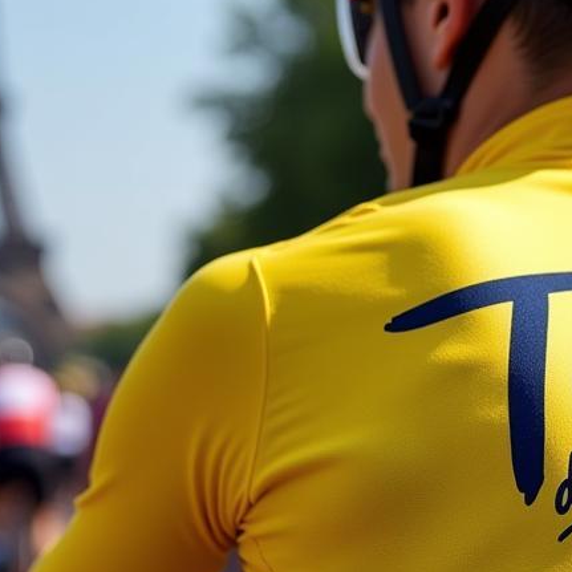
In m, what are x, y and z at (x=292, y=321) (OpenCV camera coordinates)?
(0.01, 0.03, 1.85)

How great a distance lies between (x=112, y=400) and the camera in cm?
194

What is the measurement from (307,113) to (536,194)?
48.6 m

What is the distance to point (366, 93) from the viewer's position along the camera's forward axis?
2367 millimetres

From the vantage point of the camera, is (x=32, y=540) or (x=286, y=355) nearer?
(x=286, y=355)

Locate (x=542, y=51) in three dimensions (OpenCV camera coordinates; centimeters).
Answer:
(24, -22, 214)

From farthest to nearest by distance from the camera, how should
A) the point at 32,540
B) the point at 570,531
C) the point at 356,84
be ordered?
the point at 356,84 > the point at 32,540 > the point at 570,531

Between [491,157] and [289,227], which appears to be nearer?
[491,157]

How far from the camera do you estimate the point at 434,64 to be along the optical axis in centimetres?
222

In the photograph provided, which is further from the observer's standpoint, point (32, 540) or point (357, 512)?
point (32, 540)

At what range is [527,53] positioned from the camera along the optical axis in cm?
213

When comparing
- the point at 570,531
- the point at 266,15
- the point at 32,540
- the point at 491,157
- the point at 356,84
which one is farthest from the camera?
the point at 266,15

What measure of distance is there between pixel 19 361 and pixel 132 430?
52.7 feet

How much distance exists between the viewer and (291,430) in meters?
1.83

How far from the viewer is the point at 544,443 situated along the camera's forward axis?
1.79 metres

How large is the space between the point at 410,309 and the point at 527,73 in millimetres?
384

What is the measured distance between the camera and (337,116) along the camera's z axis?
1879 inches

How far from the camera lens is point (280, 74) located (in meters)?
54.2

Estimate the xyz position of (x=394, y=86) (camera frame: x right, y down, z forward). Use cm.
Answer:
(11, -20, 228)

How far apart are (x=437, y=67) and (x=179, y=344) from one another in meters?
0.50

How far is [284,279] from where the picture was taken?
1864mm

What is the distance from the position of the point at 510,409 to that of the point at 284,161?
4990 cm

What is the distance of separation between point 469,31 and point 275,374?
1.57 ft
